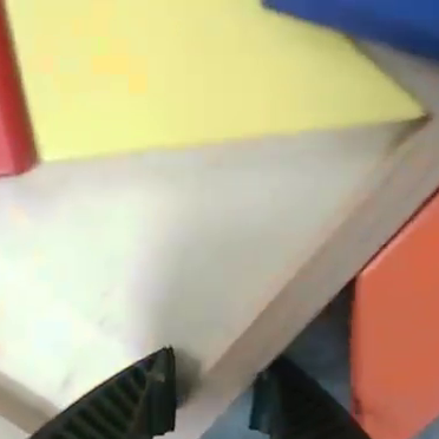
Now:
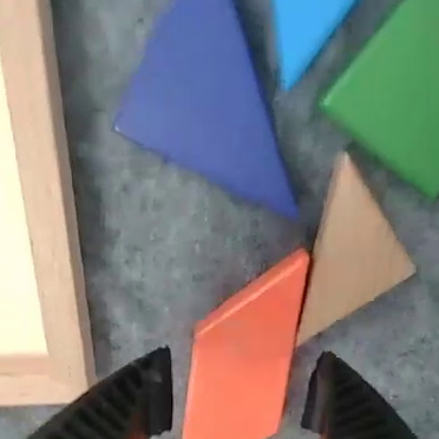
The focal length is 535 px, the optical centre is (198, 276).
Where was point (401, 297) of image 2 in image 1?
out of view
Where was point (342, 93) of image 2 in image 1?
out of view
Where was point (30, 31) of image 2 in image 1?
out of view
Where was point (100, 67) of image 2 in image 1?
out of view
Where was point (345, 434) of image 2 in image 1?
on the gripper
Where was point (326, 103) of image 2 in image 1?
out of view
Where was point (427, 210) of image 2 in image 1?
out of view
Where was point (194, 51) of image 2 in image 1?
out of view
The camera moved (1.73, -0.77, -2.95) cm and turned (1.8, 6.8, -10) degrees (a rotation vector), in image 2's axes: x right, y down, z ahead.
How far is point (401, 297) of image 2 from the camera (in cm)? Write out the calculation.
Same point in image 1: out of view, so can't triangulate
Depth ≈ 14.0 cm
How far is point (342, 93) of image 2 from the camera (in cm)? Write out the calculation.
Same point in image 1: out of view, so can't triangulate
Depth ≈ 11.7 cm
